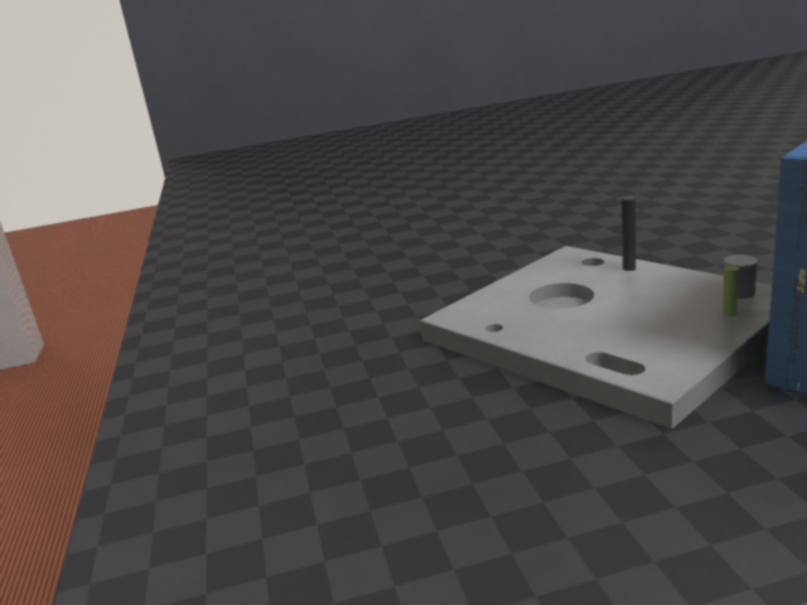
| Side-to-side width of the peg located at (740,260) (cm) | 1.3 |
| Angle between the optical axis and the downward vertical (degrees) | 67 |
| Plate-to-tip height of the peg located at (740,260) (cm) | 1.6 |
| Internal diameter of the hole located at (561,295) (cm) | 3.1 |
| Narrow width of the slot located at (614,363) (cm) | 1.1 |
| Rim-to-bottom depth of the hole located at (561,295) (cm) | 0.7 |
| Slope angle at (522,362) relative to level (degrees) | 89 |
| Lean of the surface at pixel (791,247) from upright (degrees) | 0 |
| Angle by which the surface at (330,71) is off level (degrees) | 90 |
